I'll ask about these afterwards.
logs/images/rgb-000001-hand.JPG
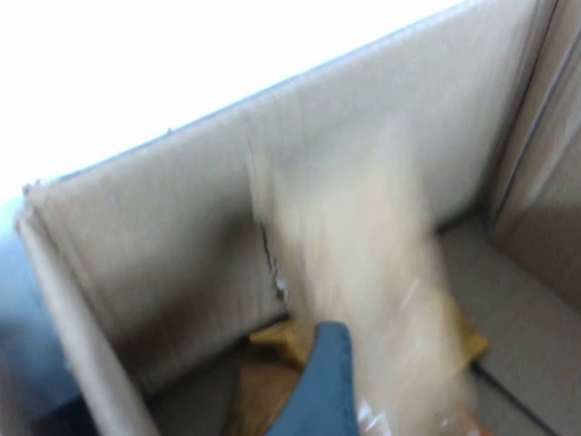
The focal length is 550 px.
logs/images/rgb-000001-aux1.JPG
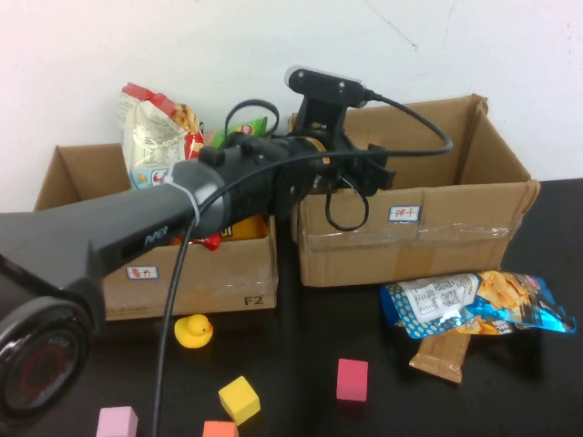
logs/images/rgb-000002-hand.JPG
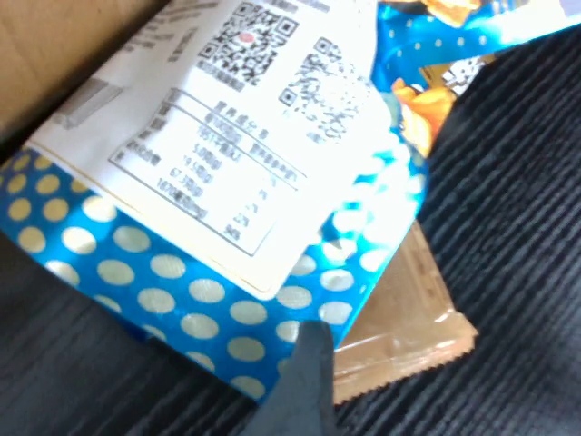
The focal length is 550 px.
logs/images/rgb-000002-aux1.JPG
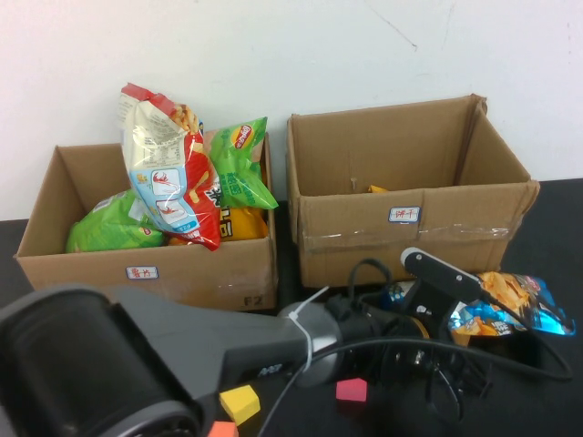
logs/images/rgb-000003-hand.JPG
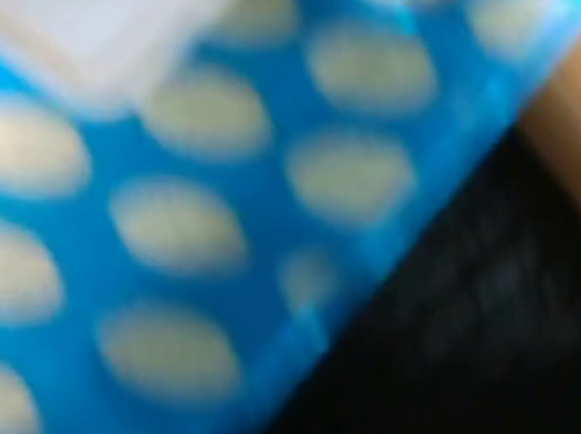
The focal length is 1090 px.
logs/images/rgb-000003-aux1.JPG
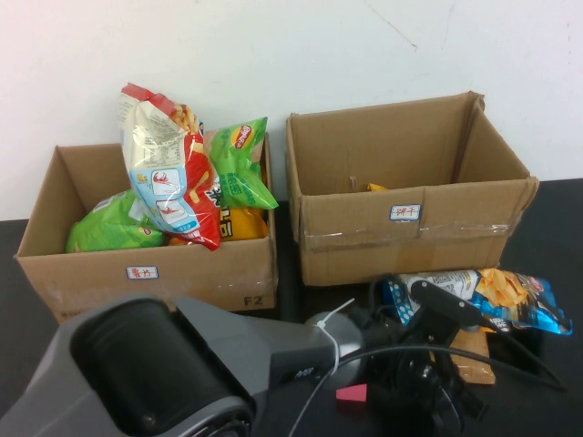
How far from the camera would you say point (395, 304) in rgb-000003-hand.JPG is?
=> 11.0 centimeters from the camera.
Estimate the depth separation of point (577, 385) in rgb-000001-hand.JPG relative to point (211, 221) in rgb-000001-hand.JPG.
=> 7.9 centimeters farther.
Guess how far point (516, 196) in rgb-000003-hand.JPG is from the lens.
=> It's about 11.3 centimeters away.
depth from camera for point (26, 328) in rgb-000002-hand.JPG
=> Somewhere near 16.6 centimeters.
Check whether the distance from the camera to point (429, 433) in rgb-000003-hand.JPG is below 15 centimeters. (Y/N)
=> Y
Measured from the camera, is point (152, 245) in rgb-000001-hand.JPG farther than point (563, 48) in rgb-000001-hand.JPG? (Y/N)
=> N
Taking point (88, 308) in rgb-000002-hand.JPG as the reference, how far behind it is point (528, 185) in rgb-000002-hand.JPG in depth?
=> Point (528, 185) in rgb-000002-hand.JPG is 2.8 centimeters farther back.
